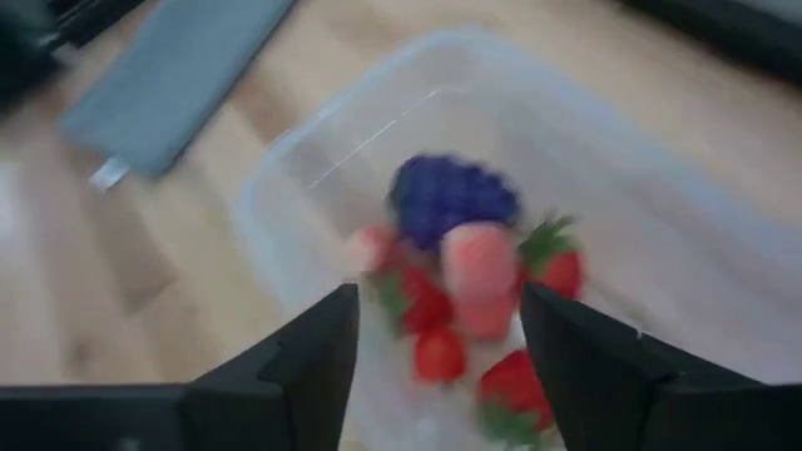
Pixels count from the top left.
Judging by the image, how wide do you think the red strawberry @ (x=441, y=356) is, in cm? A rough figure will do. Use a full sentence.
The physical width of the red strawberry @ (x=441, y=356) comes out to 2 cm.

